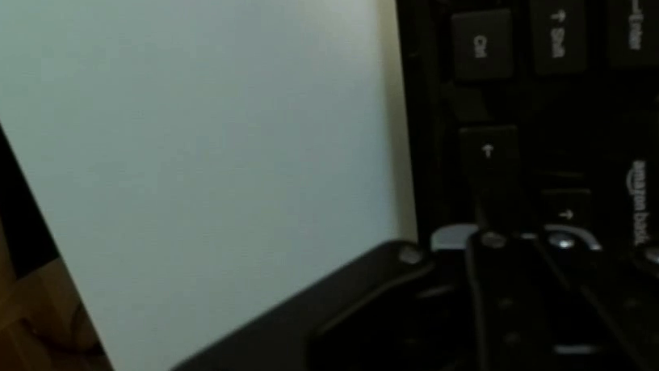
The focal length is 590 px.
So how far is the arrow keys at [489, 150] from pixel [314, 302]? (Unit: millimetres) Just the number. 80
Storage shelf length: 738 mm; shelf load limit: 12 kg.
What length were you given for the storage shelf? 738 mm
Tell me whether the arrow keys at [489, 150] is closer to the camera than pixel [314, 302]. no
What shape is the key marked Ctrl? Roughly square
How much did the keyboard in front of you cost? I can't tell the keyboard's price from a photo.
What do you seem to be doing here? Possibly reaching toward a keyboard
